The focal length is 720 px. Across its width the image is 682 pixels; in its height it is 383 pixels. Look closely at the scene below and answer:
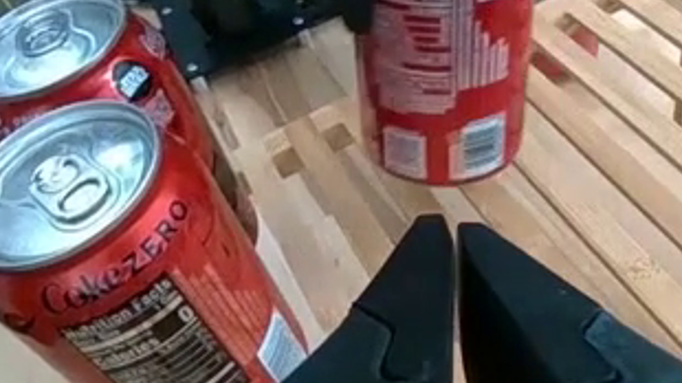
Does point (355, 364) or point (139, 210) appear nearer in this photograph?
point (355, 364)

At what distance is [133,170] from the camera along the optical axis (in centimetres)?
18.3

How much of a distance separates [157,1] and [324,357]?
725 mm

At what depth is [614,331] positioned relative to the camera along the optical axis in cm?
6.9

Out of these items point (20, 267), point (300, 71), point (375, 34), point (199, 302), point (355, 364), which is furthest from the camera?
point (300, 71)

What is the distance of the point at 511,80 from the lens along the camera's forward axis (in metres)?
0.25

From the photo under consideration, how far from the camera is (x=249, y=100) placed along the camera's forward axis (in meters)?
0.64

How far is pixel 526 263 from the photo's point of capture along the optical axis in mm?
86

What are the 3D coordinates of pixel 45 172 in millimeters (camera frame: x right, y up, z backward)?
(-75, 5, -189)

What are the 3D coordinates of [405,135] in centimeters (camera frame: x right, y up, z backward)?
(2.5, 2.1, -26.5)

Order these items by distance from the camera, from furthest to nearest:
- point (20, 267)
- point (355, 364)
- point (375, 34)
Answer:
point (375, 34), point (20, 267), point (355, 364)

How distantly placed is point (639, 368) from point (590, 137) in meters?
0.27

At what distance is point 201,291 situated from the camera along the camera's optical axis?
19.8cm

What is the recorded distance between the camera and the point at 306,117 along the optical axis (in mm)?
368

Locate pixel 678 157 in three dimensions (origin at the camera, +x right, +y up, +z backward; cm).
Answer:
(14.7, 1.5, -29.8)

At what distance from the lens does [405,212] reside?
315 mm

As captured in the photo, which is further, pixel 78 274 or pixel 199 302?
pixel 199 302

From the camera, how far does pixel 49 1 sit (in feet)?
0.80

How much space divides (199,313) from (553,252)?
0.15 meters

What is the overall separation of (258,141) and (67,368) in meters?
0.19

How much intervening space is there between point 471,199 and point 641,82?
0.350ft

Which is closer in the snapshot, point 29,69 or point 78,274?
point 78,274

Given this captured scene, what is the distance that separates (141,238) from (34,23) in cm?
10.1
